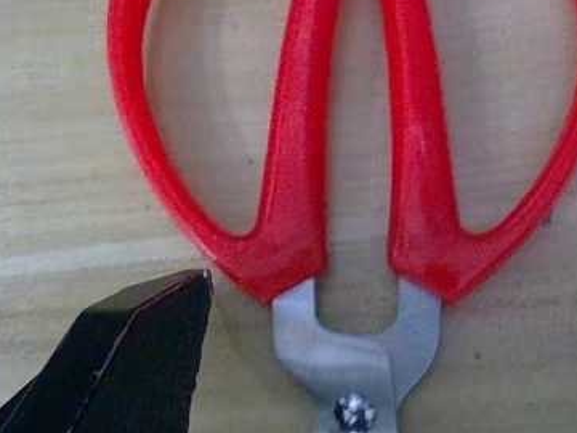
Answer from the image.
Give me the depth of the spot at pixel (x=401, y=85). roughly 10.4 cm
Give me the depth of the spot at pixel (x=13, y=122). roughly 12.2 cm
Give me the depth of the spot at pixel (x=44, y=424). roughly 6.6 cm
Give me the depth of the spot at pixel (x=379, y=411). roughly 9.5 cm
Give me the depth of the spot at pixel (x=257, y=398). roughly 10.2 cm
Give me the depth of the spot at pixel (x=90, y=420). roughly 6.7 cm
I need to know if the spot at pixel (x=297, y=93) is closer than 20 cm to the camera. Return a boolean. true
